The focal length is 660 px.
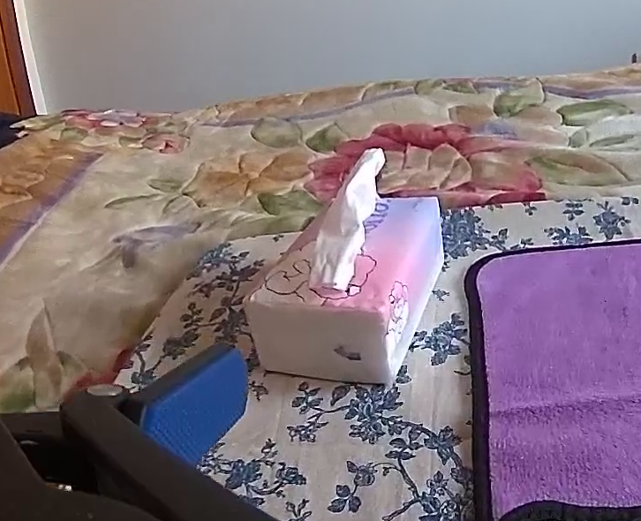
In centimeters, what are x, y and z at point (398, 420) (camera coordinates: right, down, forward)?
(4.1, 8.8, 35.4)

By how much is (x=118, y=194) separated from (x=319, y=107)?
32.7cm

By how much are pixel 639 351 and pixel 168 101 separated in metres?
1.67

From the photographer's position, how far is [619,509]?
256mm

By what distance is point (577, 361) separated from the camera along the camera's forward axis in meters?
0.36

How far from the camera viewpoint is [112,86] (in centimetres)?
182.4

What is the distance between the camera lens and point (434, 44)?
1608mm

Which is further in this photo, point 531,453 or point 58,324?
point 58,324

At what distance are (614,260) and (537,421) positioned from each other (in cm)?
18.3

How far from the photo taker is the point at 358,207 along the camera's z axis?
16.04 inches

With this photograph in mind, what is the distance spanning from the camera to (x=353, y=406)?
1.220ft

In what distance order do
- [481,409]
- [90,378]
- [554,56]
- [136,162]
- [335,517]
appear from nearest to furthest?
[335,517] < [481,409] < [90,378] < [136,162] < [554,56]

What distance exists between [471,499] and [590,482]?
5.7cm

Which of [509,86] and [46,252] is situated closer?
[46,252]

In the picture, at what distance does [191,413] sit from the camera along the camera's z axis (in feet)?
0.40

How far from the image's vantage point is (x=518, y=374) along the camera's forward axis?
363mm

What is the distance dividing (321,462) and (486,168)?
45.2 cm

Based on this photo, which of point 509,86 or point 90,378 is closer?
point 90,378

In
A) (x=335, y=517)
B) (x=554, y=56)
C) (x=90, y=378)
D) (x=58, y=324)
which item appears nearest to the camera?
(x=335, y=517)

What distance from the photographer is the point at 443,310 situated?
446 mm

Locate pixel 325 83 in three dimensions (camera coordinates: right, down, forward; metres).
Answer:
(0.005, -0.467, 1.711)

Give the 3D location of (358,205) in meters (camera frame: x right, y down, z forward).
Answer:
(0.024, -0.034, 0.411)

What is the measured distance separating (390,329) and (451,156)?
0.42 meters
